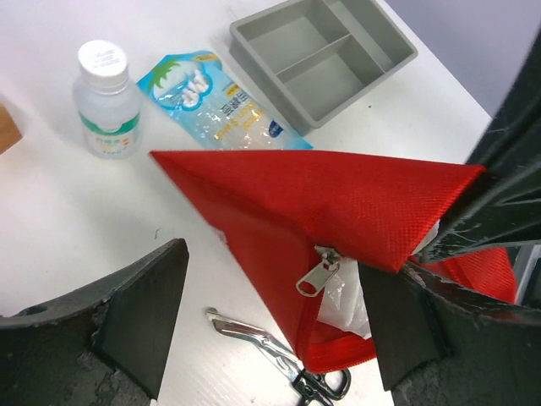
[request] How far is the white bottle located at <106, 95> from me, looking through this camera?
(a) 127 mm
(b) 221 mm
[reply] b
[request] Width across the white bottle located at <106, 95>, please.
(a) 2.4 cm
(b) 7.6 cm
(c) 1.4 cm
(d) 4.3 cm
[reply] d
